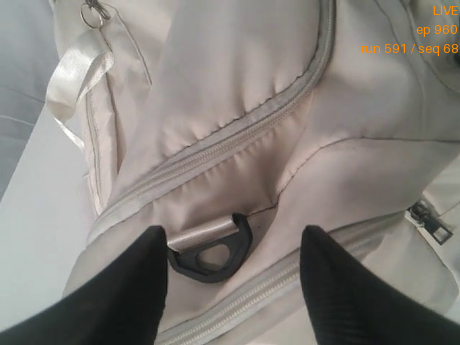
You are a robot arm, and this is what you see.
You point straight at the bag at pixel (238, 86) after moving 0.3 cm to the right and 4.1 cm up.
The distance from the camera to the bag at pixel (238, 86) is 18.8 cm.
